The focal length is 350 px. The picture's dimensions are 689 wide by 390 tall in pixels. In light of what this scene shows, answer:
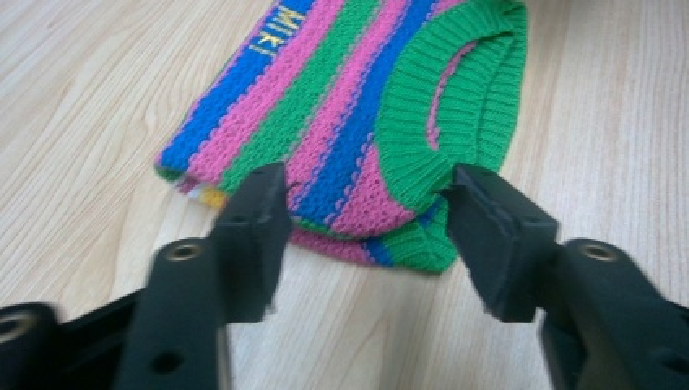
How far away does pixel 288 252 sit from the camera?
0.147 metres

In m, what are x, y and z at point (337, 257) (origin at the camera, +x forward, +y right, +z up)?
(0.143, -0.003, -0.025)

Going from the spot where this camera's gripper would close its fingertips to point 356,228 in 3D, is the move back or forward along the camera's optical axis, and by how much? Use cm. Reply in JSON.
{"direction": "forward", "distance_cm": 2.4}

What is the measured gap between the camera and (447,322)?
4.96 inches

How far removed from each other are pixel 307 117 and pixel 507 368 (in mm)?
124

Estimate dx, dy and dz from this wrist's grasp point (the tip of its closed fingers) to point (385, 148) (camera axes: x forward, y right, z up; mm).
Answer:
(35, 7, 21)

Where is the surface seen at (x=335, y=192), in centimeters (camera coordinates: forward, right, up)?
(14.1, -0.4, 0.1)

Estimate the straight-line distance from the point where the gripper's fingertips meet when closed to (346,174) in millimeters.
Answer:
35

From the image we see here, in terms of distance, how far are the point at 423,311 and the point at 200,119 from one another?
5.03 inches

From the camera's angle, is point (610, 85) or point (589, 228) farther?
point (610, 85)

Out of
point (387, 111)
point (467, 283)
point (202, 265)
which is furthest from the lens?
point (387, 111)

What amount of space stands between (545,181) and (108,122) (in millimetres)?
227

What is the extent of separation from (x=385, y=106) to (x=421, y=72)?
2.6 centimetres

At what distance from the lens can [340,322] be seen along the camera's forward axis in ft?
0.430

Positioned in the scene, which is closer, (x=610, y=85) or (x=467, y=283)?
(x=467, y=283)

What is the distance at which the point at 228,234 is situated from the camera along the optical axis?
0.076 metres

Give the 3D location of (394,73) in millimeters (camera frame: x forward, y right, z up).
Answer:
(164, 23, 57)

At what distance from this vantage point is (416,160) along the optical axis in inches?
5.64

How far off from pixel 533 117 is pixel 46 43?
31.7 centimetres

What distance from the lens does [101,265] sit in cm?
15.6

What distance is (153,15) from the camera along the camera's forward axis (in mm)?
244

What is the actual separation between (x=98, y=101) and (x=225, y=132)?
110 mm

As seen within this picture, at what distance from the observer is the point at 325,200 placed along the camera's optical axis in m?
0.140

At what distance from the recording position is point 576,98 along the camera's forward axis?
0.163 meters

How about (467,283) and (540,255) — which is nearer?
(540,255)

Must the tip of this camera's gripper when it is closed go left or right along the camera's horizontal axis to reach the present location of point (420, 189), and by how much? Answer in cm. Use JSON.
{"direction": "right", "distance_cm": 1.9}

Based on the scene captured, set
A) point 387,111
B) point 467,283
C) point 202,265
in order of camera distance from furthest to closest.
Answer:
point 387,111, point 467,283, point 202,265
